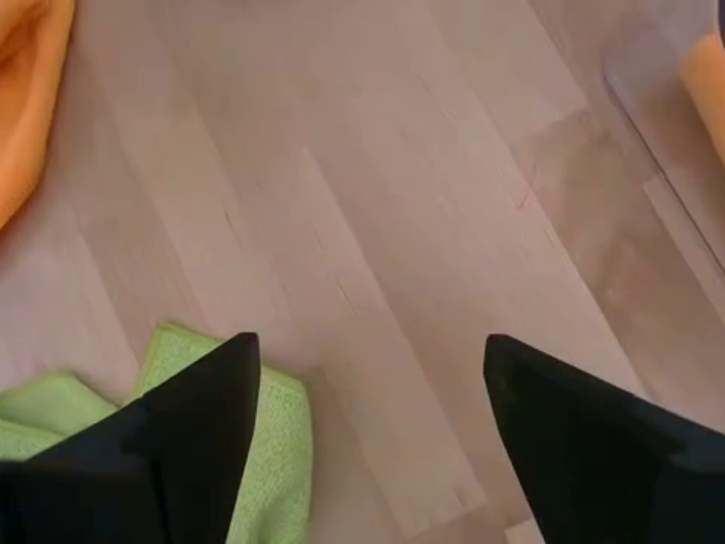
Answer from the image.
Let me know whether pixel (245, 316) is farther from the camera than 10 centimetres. yes
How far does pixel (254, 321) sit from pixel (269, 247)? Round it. approx. 4 centimetres
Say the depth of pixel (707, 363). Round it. approx. 25 centimetres
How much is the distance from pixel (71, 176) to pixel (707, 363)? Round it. approx. 36 centimetres
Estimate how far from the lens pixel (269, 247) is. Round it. approx. 27 centimetres
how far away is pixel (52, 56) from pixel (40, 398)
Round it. approx. 20 centimetres
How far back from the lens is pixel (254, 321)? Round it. approx. 27 centimetres
